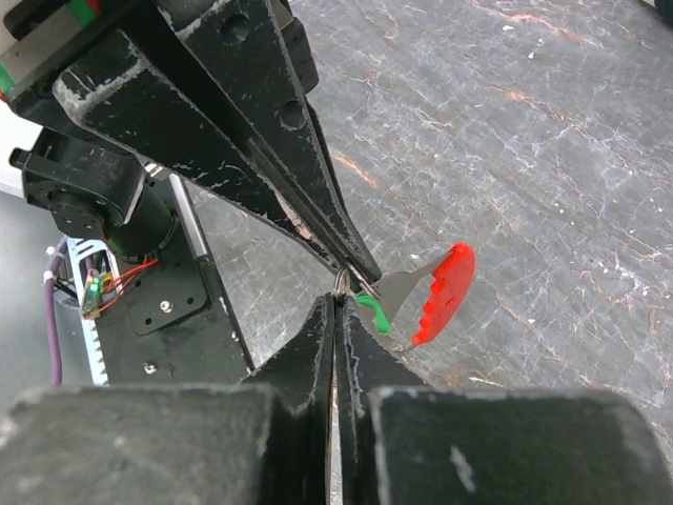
For pixel <549, 279> versus pixel <272, 104>, closer to the camera is pixel <272, 104>.
Of pixel <459, 122> and pixel <613, 243>, the lower depth value goes to pixel <613, 243>.
Out of pixel <139, 388> and pixel <594, 382>, the one further from the camera is pixel <594, 382>.
From where the picture was taken, pixel <619, 102> is about 16.6 inches away.
Going straight from pixel <459, 122> to pixel <594, 382> covers 10.2 inches.
